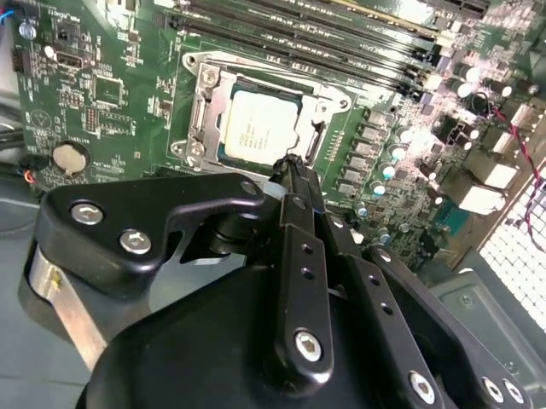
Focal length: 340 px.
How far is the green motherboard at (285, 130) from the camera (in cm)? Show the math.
Real span ≈ 30.3 cm
Edges: (25, 130), (496, 130)
Span in pixels = 496 - 25 = 471 px
Distance from the camera = focal length * real span / span in pixels = 340 * 30.3 / 471 = 21.9 cm
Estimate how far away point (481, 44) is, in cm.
19.5
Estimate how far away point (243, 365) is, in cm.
6.3
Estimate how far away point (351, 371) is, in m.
0.07
